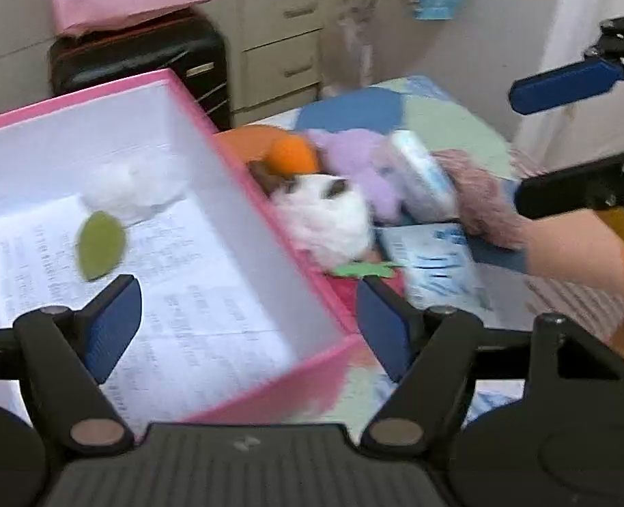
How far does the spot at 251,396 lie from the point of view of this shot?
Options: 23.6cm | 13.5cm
23.6cm
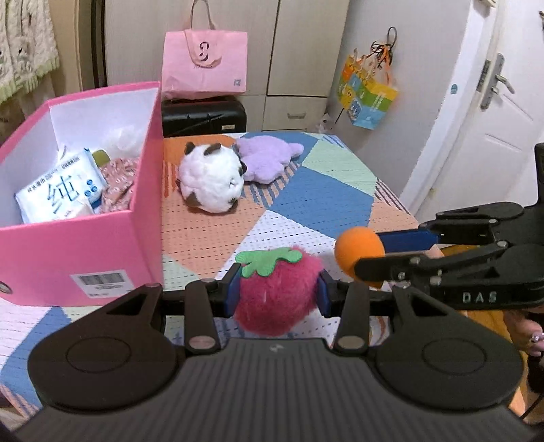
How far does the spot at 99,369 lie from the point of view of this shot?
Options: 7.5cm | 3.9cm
3.9cm
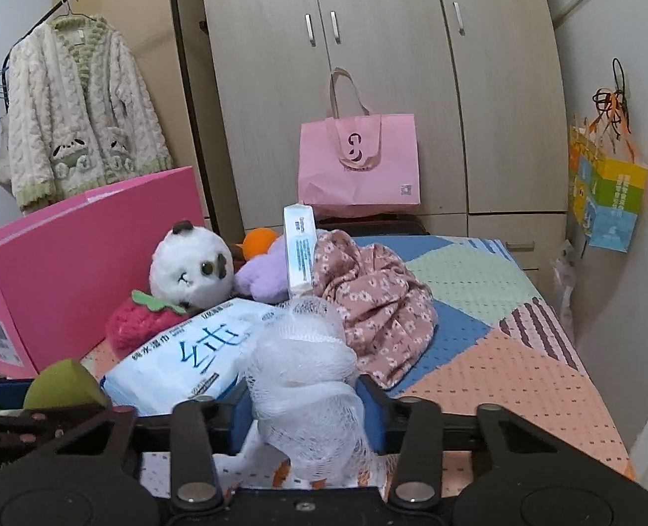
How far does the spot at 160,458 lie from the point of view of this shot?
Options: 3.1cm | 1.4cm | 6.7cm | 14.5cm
14.5cm
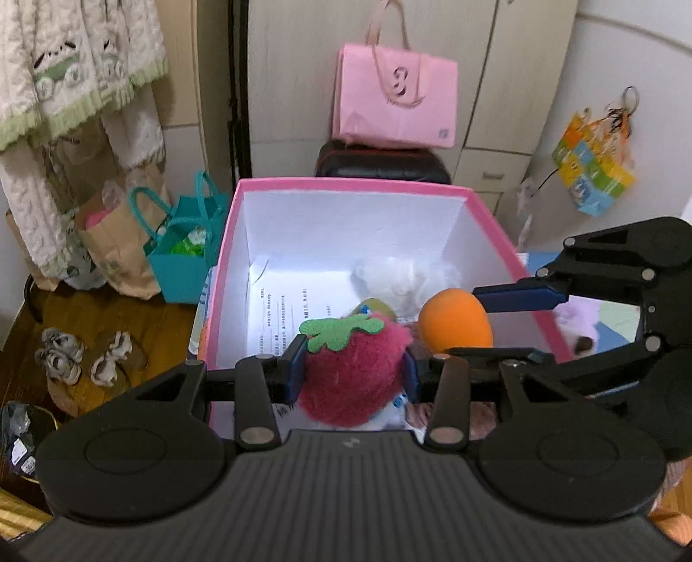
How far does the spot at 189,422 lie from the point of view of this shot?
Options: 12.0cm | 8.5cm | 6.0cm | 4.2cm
6.0cm
